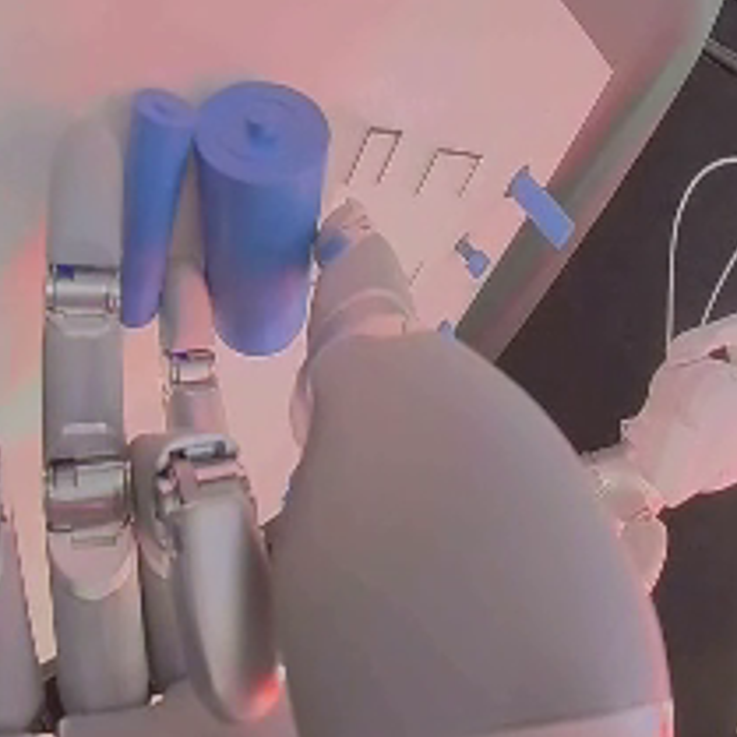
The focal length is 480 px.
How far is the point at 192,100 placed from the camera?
102mm

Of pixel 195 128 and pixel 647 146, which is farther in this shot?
pixel 647 146

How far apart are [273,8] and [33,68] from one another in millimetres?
57

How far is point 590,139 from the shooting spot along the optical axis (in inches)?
15.16

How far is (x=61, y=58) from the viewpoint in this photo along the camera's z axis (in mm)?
72

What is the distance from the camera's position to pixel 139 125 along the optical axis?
87 mm

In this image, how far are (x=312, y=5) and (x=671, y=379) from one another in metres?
0.378

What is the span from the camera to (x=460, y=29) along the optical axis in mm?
158

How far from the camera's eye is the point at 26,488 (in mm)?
140

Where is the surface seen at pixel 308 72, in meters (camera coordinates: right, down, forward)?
(-0.015, -0.067, 0.123)

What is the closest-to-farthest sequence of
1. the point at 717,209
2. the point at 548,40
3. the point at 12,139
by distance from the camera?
the point at 12,139
the point at 548,40
the point at 717,209

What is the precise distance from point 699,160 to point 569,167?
1.381ft

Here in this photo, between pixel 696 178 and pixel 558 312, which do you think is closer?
pixel 696 178

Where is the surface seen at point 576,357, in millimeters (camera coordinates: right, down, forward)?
(352, -15, 770)

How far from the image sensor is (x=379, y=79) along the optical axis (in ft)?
0.475

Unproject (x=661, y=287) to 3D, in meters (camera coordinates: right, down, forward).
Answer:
(0.466, -0.102, 0.680)

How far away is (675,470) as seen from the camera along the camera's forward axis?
0.348 m

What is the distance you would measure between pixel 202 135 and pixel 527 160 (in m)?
0.243

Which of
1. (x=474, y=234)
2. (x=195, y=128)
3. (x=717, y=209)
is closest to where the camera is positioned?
(x=195, y=128)

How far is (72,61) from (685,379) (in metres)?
0.427

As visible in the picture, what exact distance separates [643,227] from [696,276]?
103 millimetres

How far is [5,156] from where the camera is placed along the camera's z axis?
0.245 feet

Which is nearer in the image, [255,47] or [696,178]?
[255,47]
